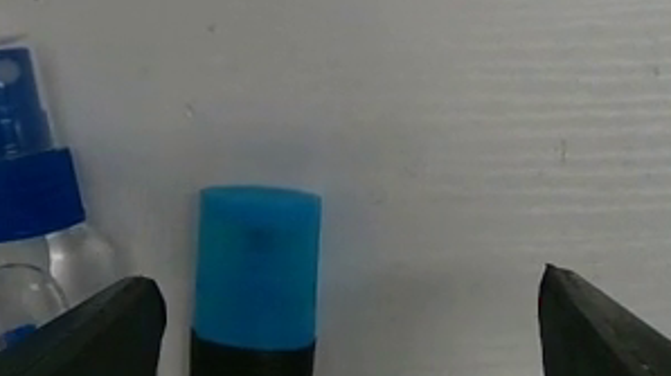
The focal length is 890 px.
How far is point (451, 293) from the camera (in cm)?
20.3
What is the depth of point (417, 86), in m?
0.194
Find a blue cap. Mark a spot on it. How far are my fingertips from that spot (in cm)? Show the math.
Where the fingertips would meet: pixel (349, 292), depth ≈ 14.9 cm
Blue cap: pixel (257, 248), depth ≈ 18.8 cm
Ahead = object depth - fingertip depth = 18.8 - 14.9 = 3.9 cm
Right of the fingertips ≈ -2.1 cm
Down from the fingertips ≈ -0.4 cm
Distance = √(ahead² + right² + down²) = √(3.9² + (-2.1)² + (-0.4)²) = 4.4 cm
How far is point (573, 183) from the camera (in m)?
0.197
